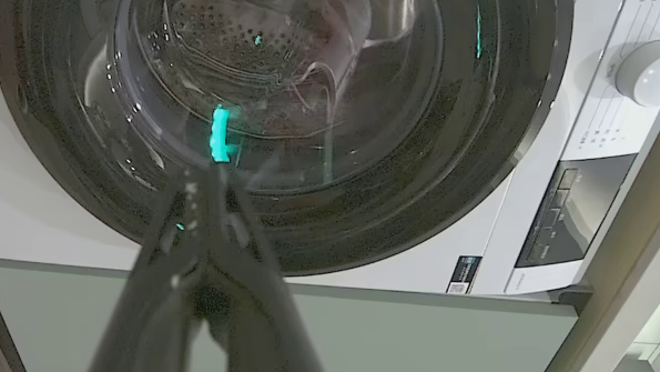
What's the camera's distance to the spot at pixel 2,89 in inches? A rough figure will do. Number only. 18
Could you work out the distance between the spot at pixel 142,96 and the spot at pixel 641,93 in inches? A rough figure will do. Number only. 17
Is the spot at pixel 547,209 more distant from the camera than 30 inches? no
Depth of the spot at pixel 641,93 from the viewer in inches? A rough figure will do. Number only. 20
